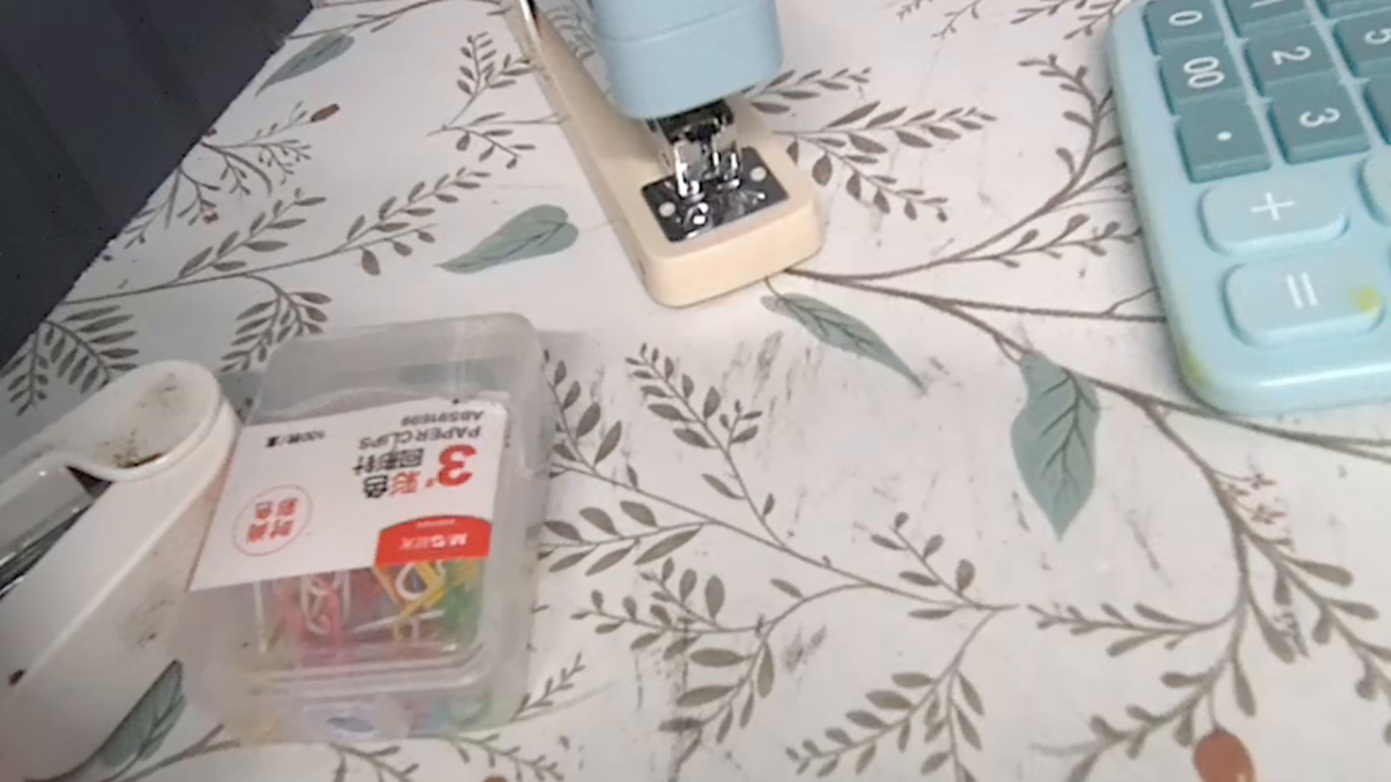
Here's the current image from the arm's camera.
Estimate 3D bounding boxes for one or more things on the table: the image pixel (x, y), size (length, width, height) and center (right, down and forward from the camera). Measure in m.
- clear paper clip box: [365, 573], [0.068, 0.052, 0.027], [-0.050, 0.023, 0.188] m

